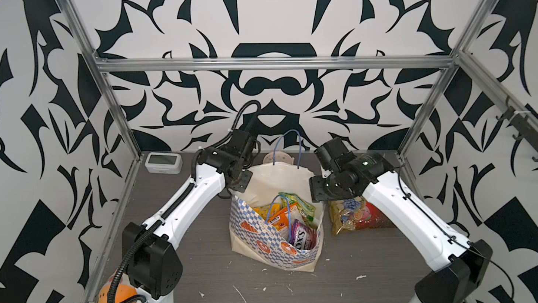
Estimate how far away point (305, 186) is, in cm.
91.8
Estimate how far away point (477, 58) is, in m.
0.871
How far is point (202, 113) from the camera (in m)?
1.135
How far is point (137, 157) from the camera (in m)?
1.260
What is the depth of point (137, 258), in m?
0.502
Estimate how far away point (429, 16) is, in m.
0.858
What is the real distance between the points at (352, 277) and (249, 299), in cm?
32.7
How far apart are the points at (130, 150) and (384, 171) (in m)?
1.069
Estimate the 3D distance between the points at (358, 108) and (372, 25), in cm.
31.8
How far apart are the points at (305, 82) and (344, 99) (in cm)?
17.8
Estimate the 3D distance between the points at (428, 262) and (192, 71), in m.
0.902
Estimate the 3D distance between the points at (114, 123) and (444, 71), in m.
1.232
